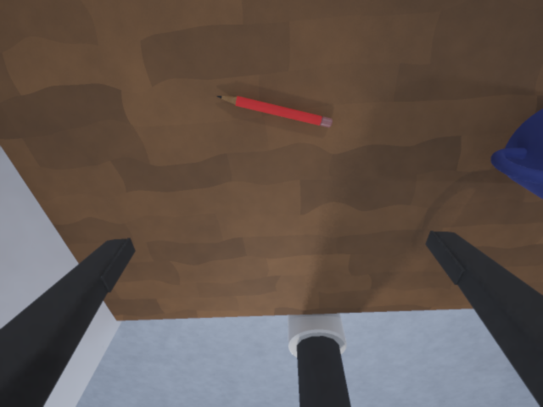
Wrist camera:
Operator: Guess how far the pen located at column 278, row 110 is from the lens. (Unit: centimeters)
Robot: 23.5
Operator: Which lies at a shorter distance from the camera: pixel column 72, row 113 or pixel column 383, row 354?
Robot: pixel column 72, row 113
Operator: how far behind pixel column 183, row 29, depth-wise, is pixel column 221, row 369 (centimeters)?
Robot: 157.7
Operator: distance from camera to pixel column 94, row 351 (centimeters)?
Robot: 37.4
